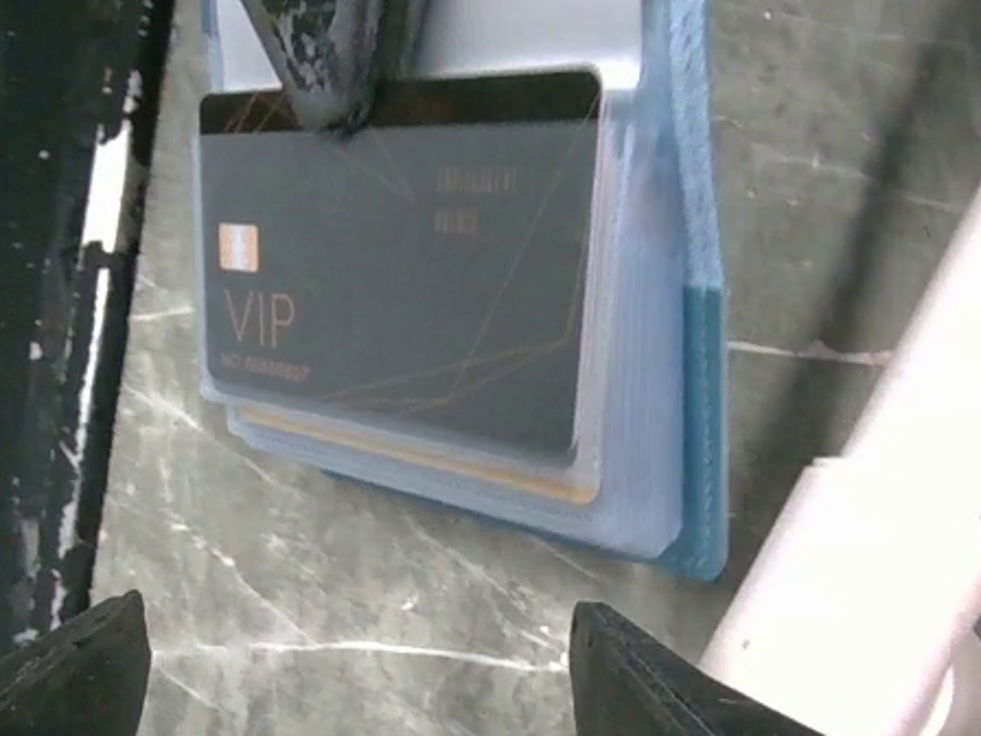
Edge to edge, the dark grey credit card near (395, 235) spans 0.054 m.
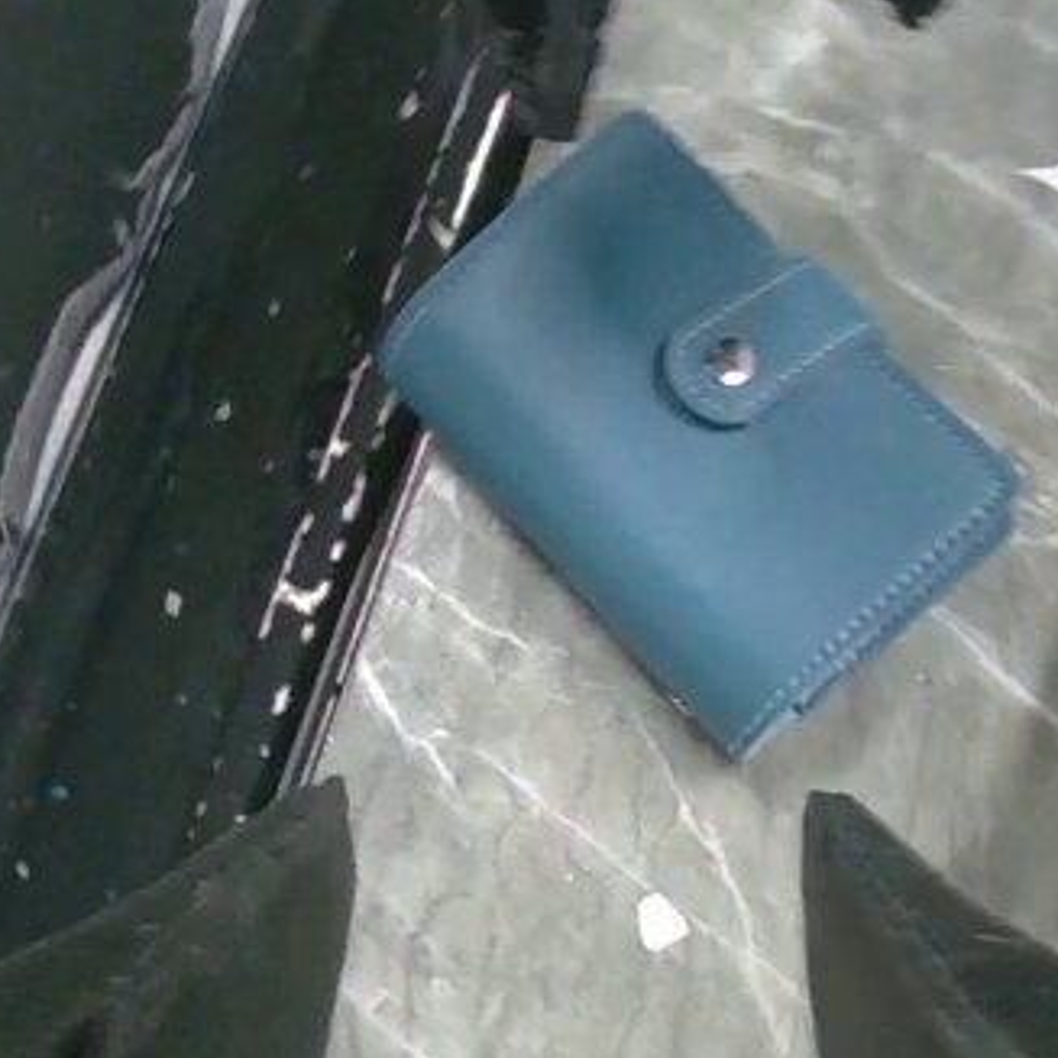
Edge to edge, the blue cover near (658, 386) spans 0.074 m.
